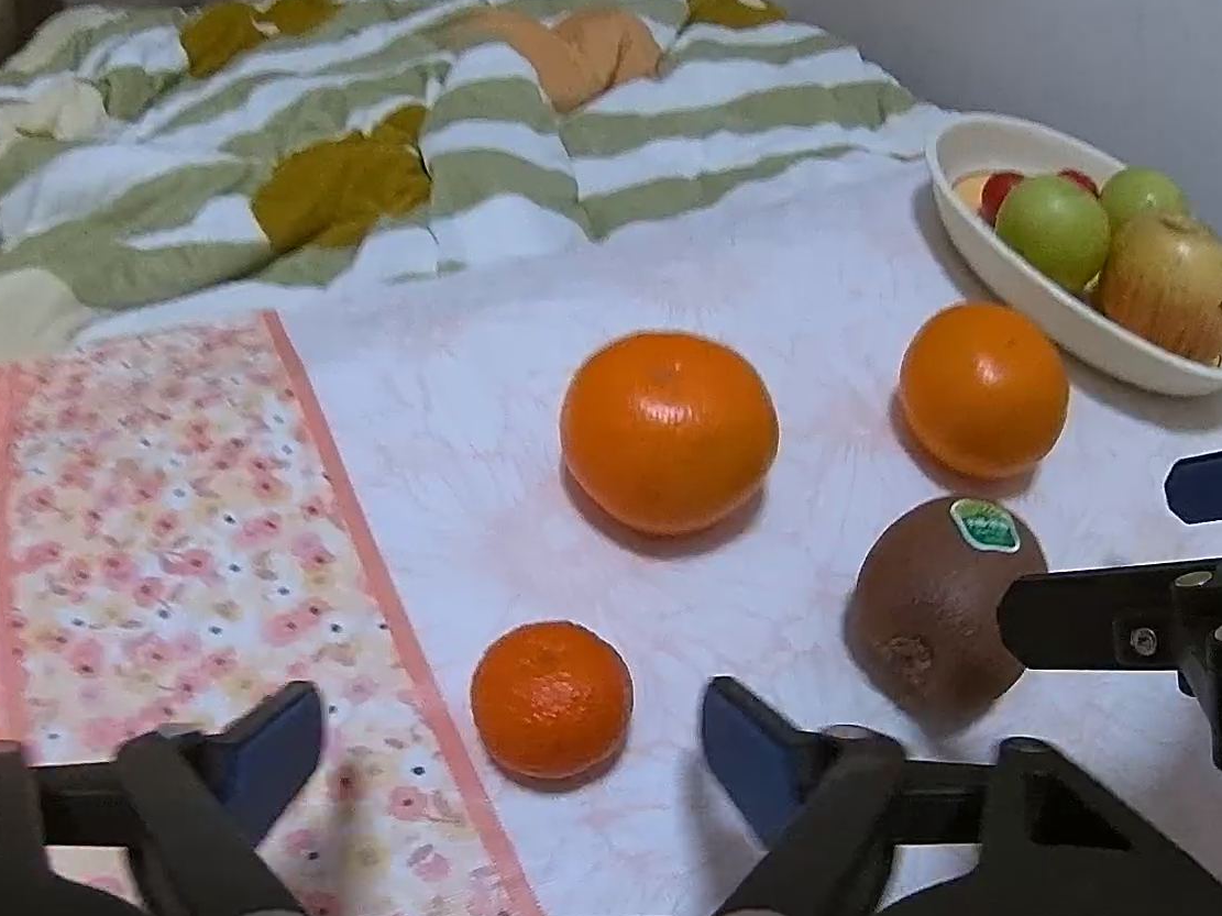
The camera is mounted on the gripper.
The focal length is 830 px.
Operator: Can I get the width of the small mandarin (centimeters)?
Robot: 4 cm.
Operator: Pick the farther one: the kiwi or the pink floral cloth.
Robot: The pink floral cloth.
